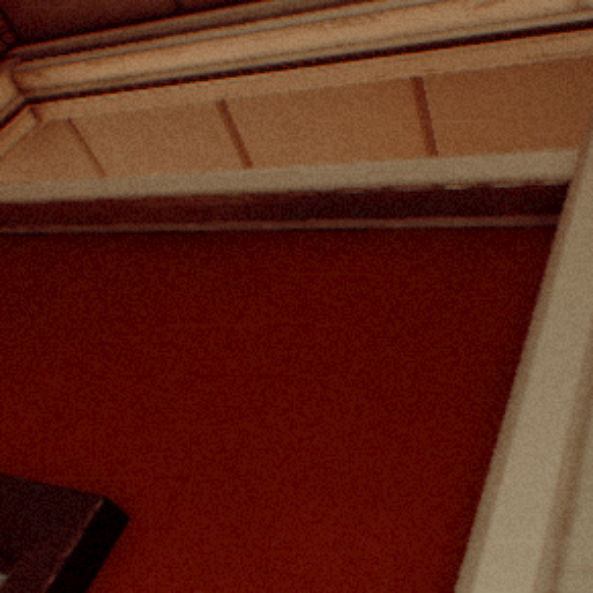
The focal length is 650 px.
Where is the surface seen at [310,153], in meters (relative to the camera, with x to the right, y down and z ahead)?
(0.05, -0.36, 1.83)

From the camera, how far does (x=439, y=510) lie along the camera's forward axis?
589mm

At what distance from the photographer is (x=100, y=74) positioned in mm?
1797

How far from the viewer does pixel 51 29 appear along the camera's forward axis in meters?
1.91

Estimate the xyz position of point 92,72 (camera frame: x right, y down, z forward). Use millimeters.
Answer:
(-491, -529, 1804)

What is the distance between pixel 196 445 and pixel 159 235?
1.63 ft

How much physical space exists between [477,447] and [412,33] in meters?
0.99

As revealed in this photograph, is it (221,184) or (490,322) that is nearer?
(490,322)

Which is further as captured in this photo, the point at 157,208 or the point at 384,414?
the point at 157,208

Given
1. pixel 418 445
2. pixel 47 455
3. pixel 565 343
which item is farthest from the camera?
pixel 47 455

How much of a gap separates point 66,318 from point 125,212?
0.72 feet

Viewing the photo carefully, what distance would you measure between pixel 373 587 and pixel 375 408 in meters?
0.21

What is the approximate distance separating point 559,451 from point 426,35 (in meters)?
1.06

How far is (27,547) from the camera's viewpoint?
26.8 inches

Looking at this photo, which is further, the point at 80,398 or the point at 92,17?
the point at 92,17

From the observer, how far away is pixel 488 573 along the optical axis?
45 cm

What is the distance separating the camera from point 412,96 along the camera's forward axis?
1.59 m

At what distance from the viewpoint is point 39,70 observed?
1878 millimetres

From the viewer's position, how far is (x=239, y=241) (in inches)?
42.1

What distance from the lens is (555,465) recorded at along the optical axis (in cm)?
50

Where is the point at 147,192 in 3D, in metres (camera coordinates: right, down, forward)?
(-0.24, -0.16, 1.16)

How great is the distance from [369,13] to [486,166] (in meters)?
0.65

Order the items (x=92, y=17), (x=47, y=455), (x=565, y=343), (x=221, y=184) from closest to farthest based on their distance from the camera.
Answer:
(x=565, y=343), (x=47, y=455), (x=221, y=184), (x=92, y=17)
